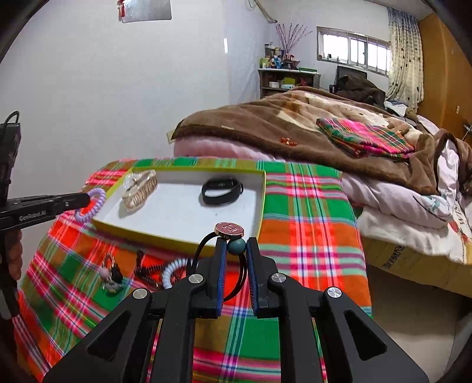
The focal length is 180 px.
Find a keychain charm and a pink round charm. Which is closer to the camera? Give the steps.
Keychain charm: at (111, 276), depth ≈ 17.4 cm
Pink round charm: at (229, 229), depth ≈ 12.3 cm
Compare the depths: 12.3 < 17.4
Answer: pink round charm
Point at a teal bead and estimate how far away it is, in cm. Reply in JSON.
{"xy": [237, 245], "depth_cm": 11.3}
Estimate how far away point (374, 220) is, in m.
0.37
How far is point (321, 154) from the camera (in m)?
0.44
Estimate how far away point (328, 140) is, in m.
0.53
